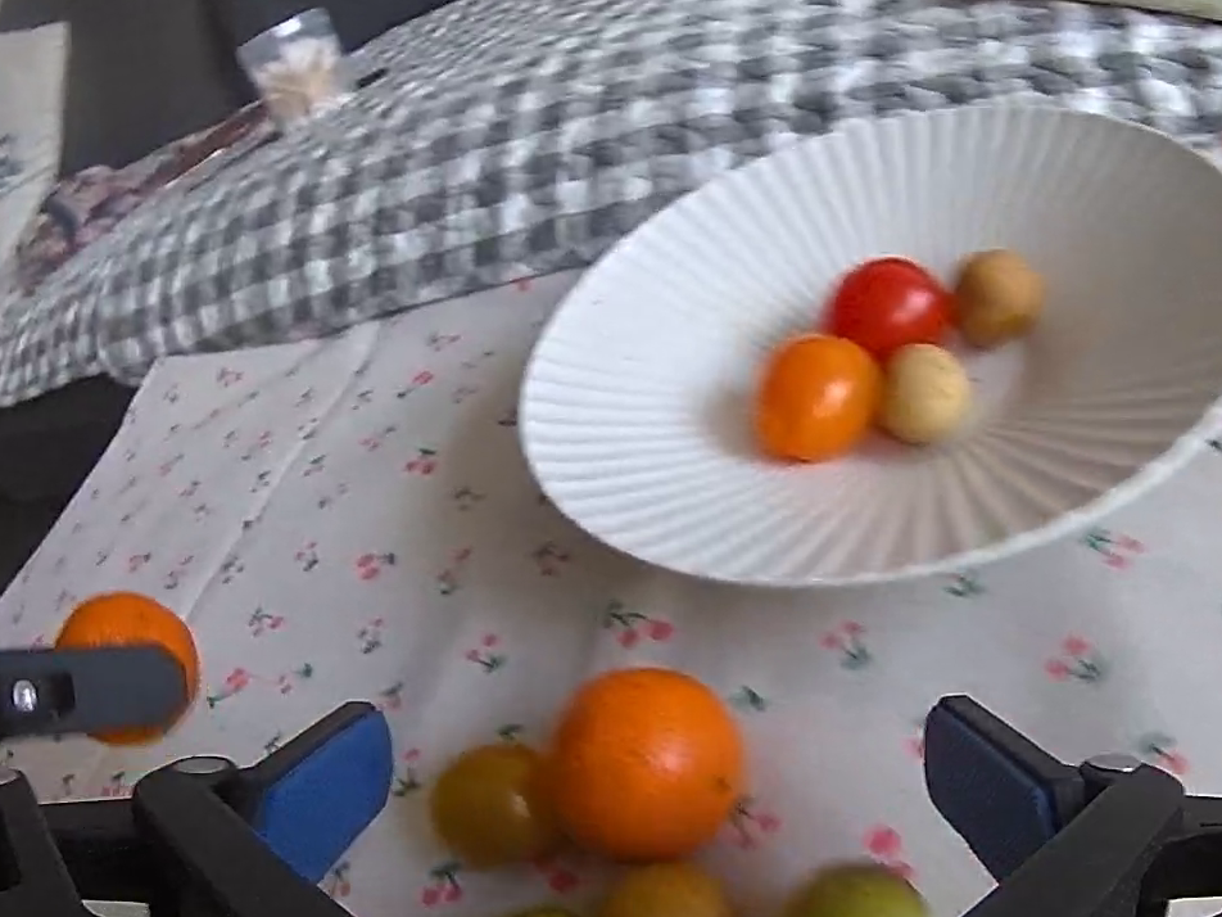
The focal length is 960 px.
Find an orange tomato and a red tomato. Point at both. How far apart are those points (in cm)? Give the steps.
Orange tomato: at (819, 391), depth ~ 24.8 cm
Red tomato: at (890, 303), depth ~ 26.3 cm
Offset in the image plane ~ 3.5 cm
Depth offset = 26.3 - 24.8 = 1.5 cm
Straight-line distance = sqrt(offset in the image plane**2 + depth offset**2) = sqrt(3.5**2 + 1.5**2) = 3.8 cm
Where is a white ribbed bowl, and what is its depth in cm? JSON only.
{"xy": [1161, 263], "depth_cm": 23.7}
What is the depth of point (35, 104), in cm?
104.6
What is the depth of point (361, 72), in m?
0.76
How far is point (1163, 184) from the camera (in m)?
0.25
